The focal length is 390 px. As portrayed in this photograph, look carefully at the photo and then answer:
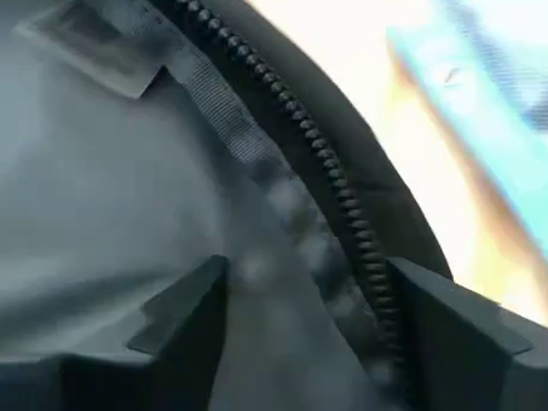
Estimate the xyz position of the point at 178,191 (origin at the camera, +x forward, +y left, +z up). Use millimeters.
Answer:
(127, 31, 4)

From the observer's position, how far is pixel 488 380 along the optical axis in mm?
65

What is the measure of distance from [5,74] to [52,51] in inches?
0.70

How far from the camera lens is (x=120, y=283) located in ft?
0.397

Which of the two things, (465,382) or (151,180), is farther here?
(151,180)

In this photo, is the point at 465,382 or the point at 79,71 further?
the point at 79,71

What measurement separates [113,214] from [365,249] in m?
0.079

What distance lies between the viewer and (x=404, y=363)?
0.089 meters

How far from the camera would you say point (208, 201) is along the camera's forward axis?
127 mm

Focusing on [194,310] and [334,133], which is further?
[334,133]

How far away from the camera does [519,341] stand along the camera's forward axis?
6.2 centimetres

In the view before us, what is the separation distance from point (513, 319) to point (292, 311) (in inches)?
2.65

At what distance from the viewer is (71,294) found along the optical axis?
0.391 feet

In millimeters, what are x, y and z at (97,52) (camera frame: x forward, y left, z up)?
(127, 58, 50)

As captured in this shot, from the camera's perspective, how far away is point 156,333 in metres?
0.063

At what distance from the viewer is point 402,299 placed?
94 millimetres

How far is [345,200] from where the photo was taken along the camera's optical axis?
9.8 cm

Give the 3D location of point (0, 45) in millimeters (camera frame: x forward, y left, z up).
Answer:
(130, 92, 54)

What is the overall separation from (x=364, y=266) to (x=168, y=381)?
0.176ft

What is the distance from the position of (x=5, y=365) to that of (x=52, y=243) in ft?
0.325

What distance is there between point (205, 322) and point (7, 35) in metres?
0.122
